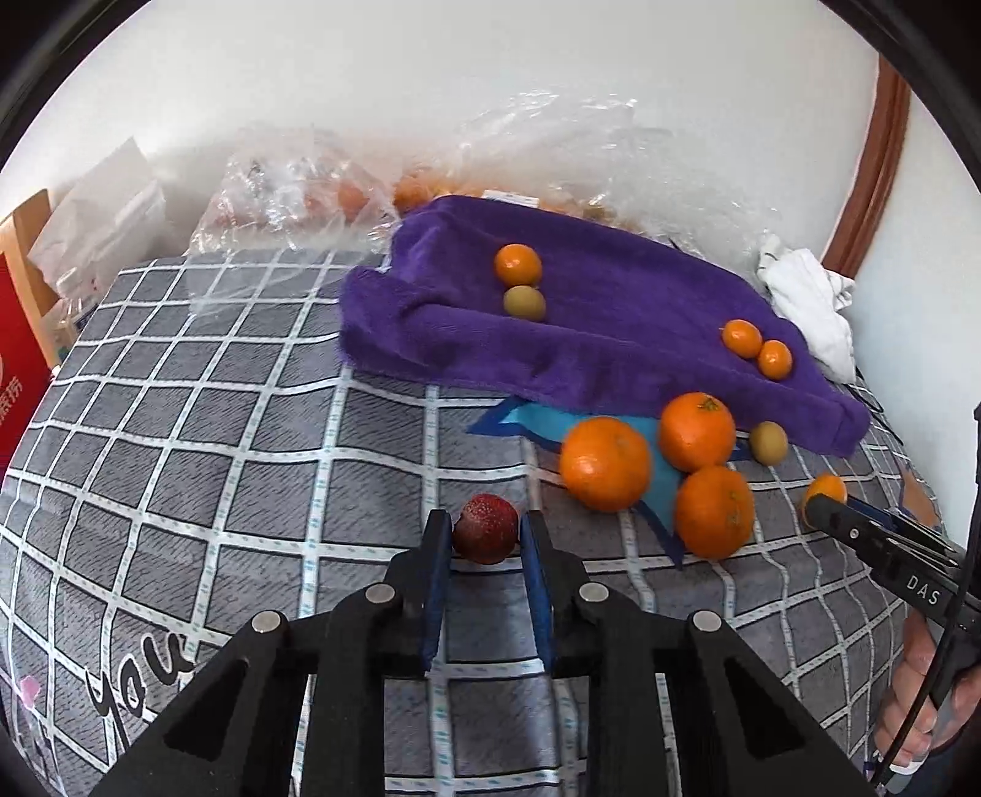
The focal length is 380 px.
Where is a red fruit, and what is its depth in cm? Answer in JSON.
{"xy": [486, 530], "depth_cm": 11.5}
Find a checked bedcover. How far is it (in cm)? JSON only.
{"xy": [202, 442], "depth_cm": 13.5}
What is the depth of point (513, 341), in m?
0.164
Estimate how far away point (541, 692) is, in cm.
9.7
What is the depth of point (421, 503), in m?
0.139
